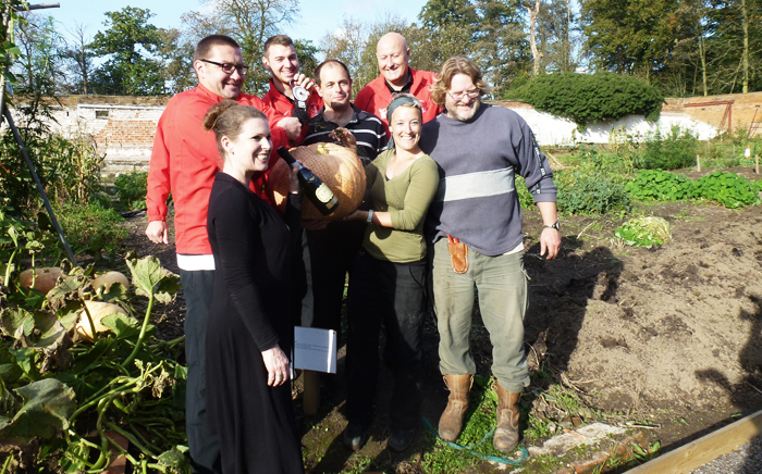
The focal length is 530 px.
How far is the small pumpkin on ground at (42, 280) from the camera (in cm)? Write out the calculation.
Edges: (19, 275), (60, 275)
Real size ≈ 27.7 cm
Size in the image = 60 - 19 = 41 px
Depth = focal length × real size / size in the image = 530 × 27.7 / 41 = 358.1 cm
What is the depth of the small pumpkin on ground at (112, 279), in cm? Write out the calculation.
Edges: (91, 283), (128, 280)
Real size ≈ 26.8 cm
Size in the image = √((128 - 91)² + (283 - 280)²) = 37 px
Depth = focal length × real size / size in the image = 530 × 26.8 / 37 = 383.9 cm
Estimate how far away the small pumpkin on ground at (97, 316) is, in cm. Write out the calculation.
Edges: (80, 315), (126, 315)
Real size ≈ 26.4 cm
Size in the image = 126 - 80 = 46 px
Depth = focal length × real size / size in the image = 530 × 26.4 / 46 = 304.2 cm
